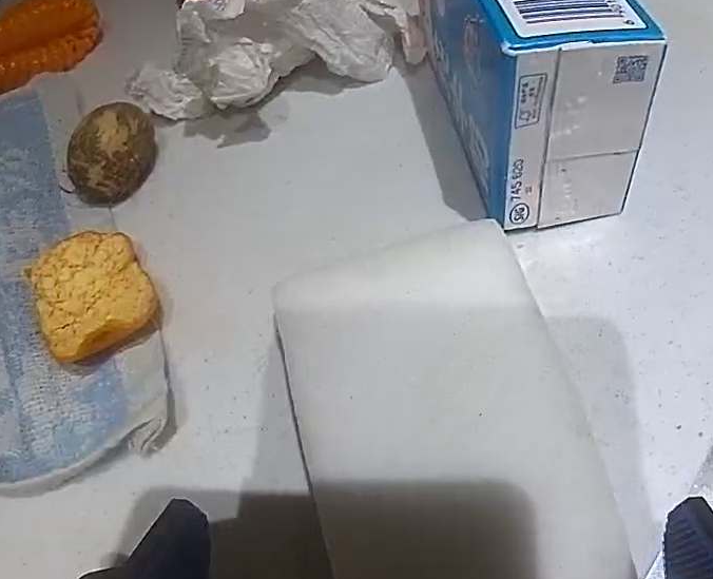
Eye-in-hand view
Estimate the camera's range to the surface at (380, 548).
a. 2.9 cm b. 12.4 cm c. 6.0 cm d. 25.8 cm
b
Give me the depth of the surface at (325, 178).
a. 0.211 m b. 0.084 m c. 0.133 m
a
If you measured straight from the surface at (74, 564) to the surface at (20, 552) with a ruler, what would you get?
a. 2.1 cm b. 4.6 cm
a
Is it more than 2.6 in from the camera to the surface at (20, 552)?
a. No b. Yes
b
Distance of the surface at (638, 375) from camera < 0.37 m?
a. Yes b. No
a
